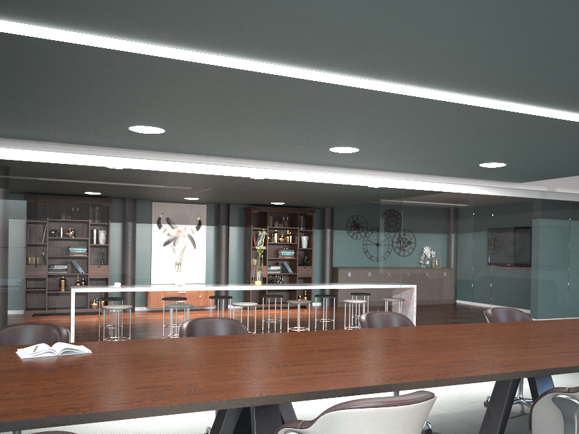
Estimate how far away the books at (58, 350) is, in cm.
267.5
